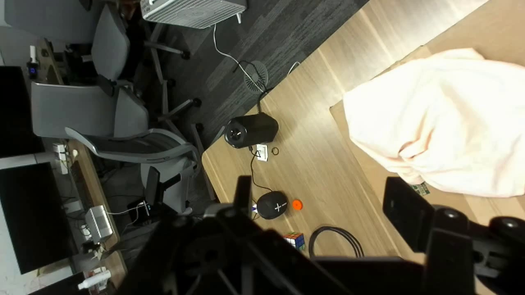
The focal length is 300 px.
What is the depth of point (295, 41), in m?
1.824
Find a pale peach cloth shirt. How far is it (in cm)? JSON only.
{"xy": [471, 123], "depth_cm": 45.3}
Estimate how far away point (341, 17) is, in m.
1.618
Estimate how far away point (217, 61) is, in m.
2.326
